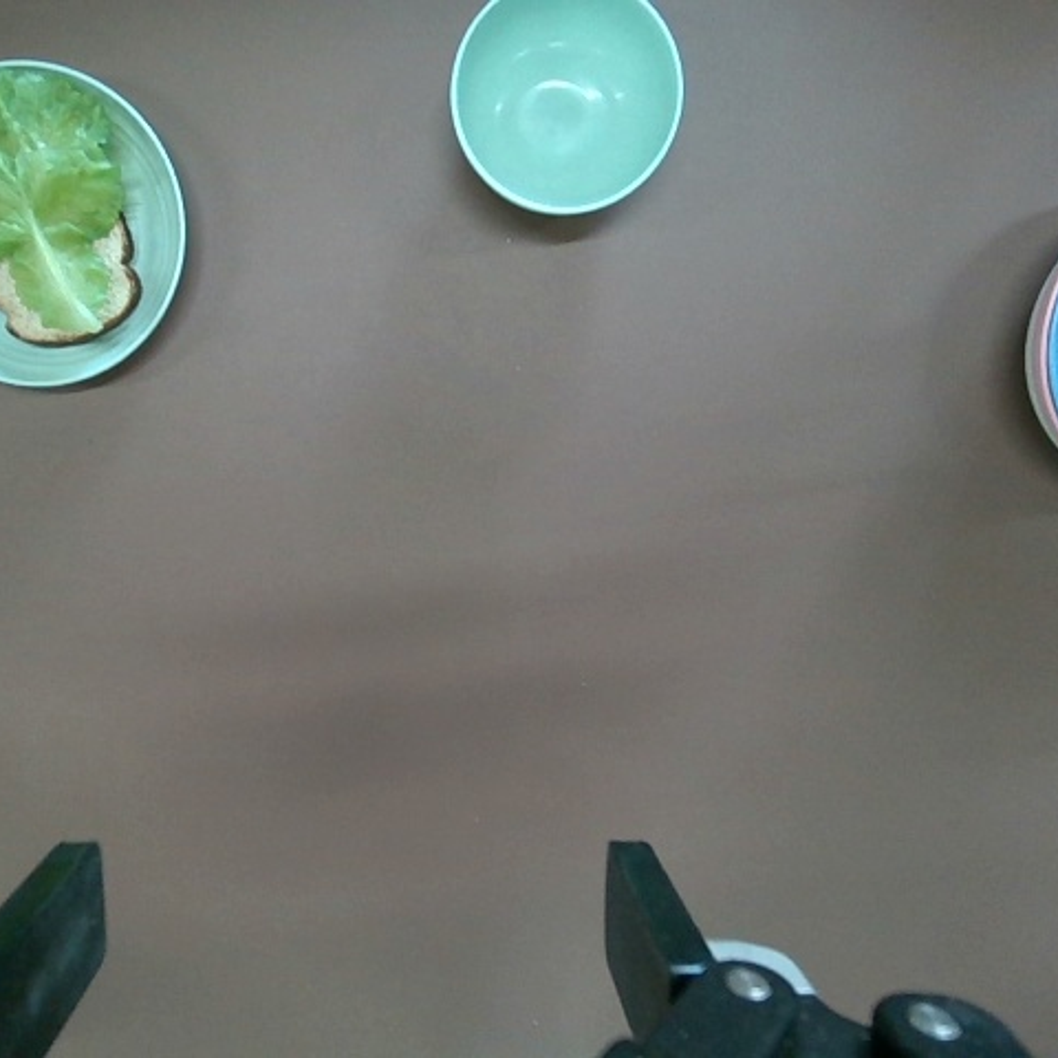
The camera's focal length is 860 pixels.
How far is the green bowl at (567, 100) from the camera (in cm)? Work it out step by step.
Actual size ~ 13.8 cm
Edge pixels: (450, 109), (682, 109)
Apparent size = 682 - 450 = 232 px
Depth = focal length * actual size / apparent size = 860 * 13.8 / 232 = 51.2 cm
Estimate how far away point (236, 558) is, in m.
0.588
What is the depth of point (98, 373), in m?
0.553
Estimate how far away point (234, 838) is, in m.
0.619
